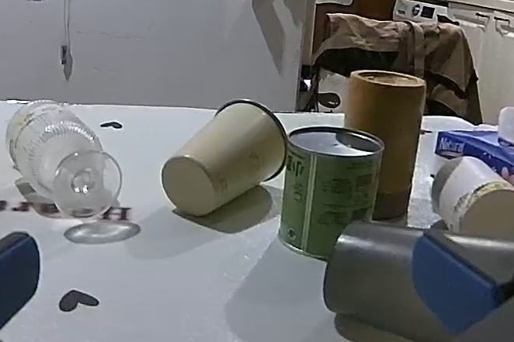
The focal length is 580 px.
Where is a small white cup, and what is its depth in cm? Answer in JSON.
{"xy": [483, 195], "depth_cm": 38.7}
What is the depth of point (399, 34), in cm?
139.0
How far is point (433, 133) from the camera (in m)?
0.757
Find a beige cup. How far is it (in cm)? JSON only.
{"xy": [226, 157], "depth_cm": 46.9}
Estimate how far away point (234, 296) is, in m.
0.354
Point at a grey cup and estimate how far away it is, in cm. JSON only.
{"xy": [382, 281], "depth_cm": 30.5}
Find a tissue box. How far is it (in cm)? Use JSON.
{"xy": [498, 149], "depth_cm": 49.4}
